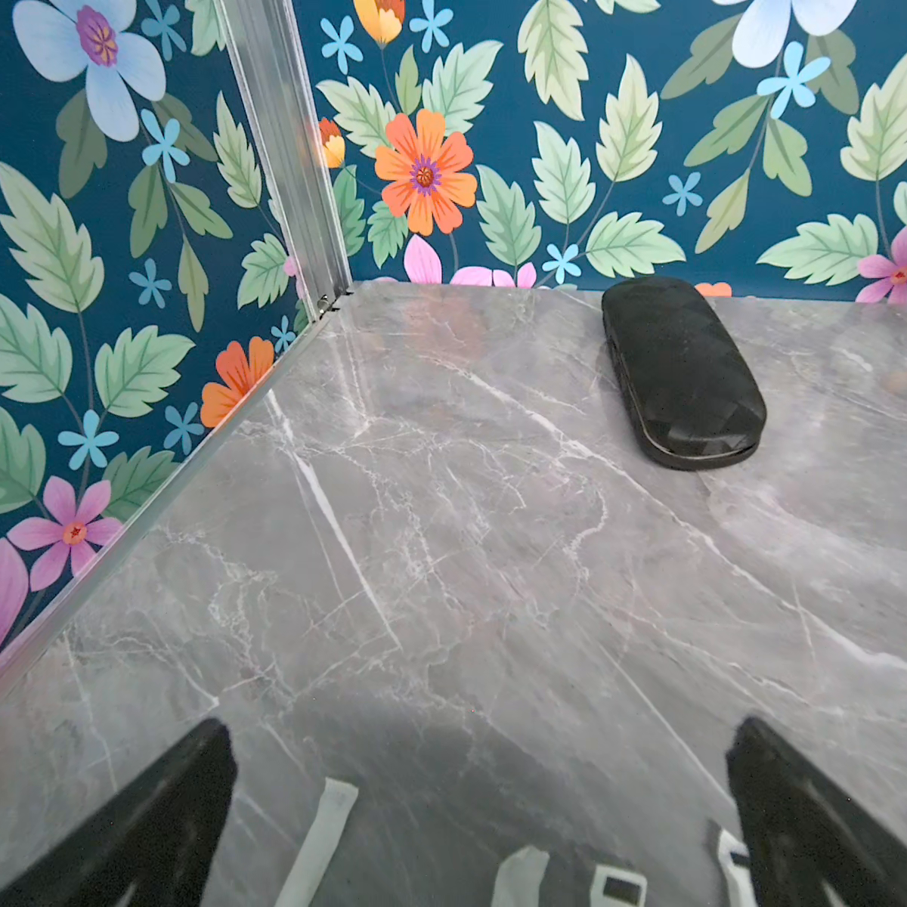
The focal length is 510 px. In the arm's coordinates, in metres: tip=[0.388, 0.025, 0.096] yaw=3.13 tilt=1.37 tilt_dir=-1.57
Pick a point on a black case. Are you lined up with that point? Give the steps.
Black case: pixel (687, 382)
Where the gripper would land if lowered straight down: (505, 884)
Gap right in the picture ≈ 0.099 m
Gap up in the picture ≈ 0.178 m
Picture right, in the arm's axes = (cos(yaw), sin(yaw)) = (cos(3.13), sin(3.13)) = (-1.000, 0.012)
Picture up, in the arm's axes = (-sin(yaw), cos(yaw)) = (-0.012, -1.000)
Move = gap right × picture right + gap up × picture up = 0.099 × (-1.000, 0.012) + 0.178 × (-0.012, -1.000) = (-0.101, -0.177) m
Goal = tip + move = (0.388, 0.025) + (-0.101, -0.177) = (0.287, -0.152) m
Distance to move = √((-0.101)² + (-0.177)²) = 0.204 m
Lined up (within 0.02 m)? 0.204 ≥ 0.02, so no
